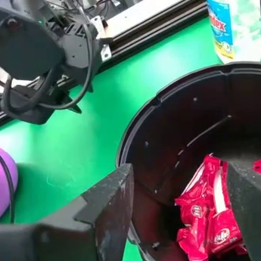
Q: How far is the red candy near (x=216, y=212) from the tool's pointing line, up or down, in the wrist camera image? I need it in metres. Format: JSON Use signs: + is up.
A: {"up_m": -0.103}
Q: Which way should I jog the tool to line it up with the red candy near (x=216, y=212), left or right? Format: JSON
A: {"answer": "right"}
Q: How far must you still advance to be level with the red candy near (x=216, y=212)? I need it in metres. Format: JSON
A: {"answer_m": 0.106}
